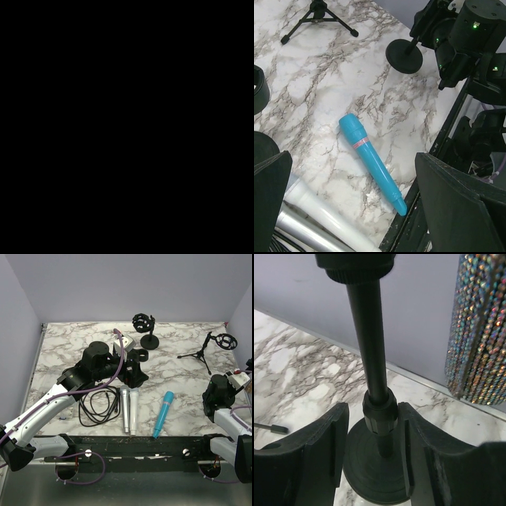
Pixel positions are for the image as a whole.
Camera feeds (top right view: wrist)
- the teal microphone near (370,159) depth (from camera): 445 millimetres
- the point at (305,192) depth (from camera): 369 millimetres
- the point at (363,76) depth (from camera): 556 millimetres
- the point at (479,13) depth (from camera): 295 millimetres
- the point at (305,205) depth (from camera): 365 millimetres
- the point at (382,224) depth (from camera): 436 millimetres
